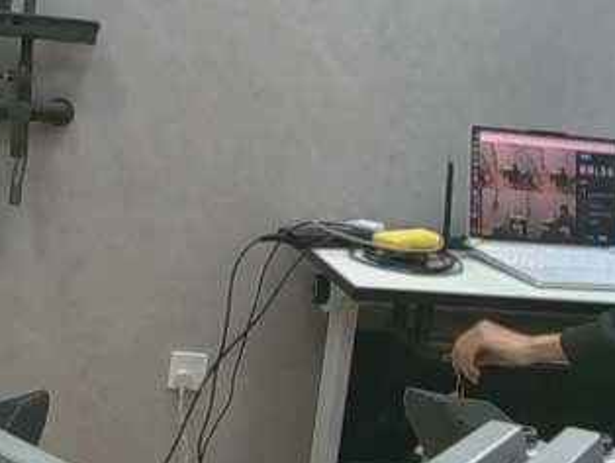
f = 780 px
Relative to the camera, the point at (x=118, y=87) sits at a depth of 1.58 metres.
Relative to the camera, the point at (x=98, y=0) sits at a depth of 1.53 metres.
Relative to the camera, the point at (x=249, y=89) sits at a depth of 1.65 metres.
Relative to the camera, the point at (x=510, y=265) sits at a depth of 1.45 metres.
Relative to the camera, the point at (x=228, y=338) sits at a depth of 1.73 metres.
